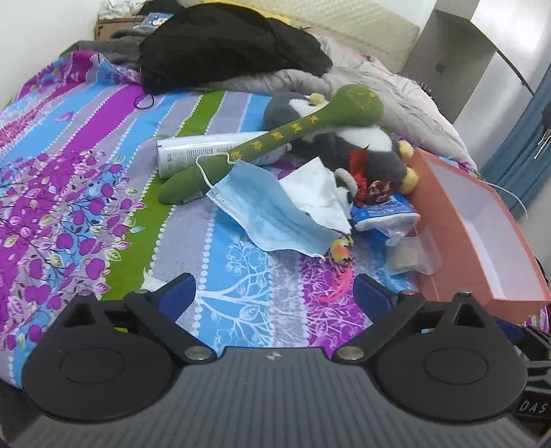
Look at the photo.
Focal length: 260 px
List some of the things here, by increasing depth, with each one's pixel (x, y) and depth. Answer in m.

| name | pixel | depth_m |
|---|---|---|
| white tissue | [151, 283] | 0.247 |
| blue plastic packet | [395, 218] | 0.320 |
| blue face mask | [249, 194] | 0.347 |
| white tissue | [312, 187] | 0.362 |
| clear plastic bag | [419, 253] | 0.363 |
| penguin plush toy | [370, 165] | 0.417 |
| green plush massage hammer | [352, 104] | 0.427 |
| black jacket | [201, 44] | 0.478 |
| gray blanket | [122, 49] | 0.597 |
| blue plastic packet | [154, 20] | 1.102 |

